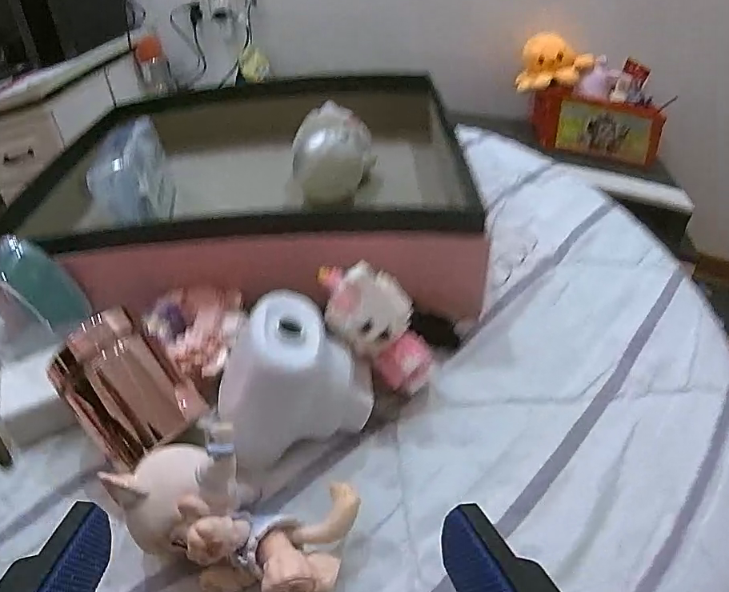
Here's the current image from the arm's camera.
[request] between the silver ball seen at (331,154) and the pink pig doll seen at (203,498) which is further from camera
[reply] The silver ball is farther.
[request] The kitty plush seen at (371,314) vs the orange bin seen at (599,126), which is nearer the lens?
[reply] The kitty plush is nearer.
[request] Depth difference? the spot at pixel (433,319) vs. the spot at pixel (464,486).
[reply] by 0.055 metres
